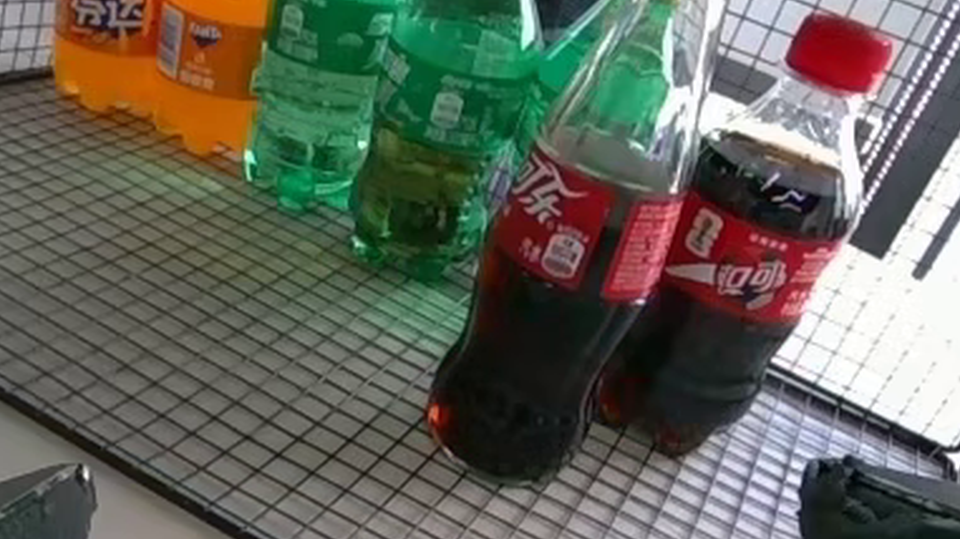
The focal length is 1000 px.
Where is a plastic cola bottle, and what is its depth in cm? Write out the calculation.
Location: (757, 240)
Edge pixels: (667, 454), (846, 19)
Apparent span = √((846 - 667)² + (454 - 19)²) = 470 px
Actual span ≈ 15.8 cm
Depth = focal length × actual span / apparent span = 1000 × 15.8 / 470 = 33.6 cm
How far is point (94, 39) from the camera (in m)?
0.47
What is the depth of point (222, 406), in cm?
32.9
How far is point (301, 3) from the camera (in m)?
0.41
